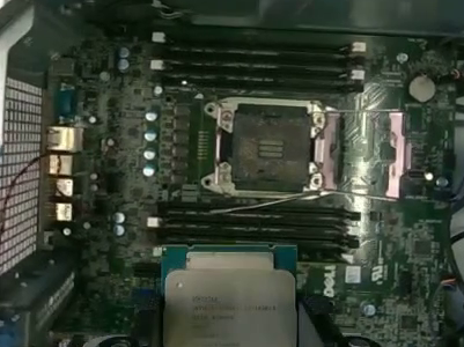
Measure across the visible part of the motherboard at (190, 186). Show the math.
Real size ≈ 30.3 cm
Opposite edges: (50, 178), (448, 201)
Size in pixels = sqrt((448 - 50)^2 + (201 - 178)^2) = 399 px
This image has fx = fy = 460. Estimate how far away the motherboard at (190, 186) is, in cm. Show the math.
Depth = focal length * real size / size in pixels = 460 * 30.3 / 399 = 34.9 cm
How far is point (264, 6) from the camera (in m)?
0.30
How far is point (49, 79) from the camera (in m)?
0.33
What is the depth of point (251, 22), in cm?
34.3
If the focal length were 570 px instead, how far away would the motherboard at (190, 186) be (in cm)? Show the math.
Depth = focal length * real size / size in pixels = 570 * 30.3 / 399 = 43.3 cm
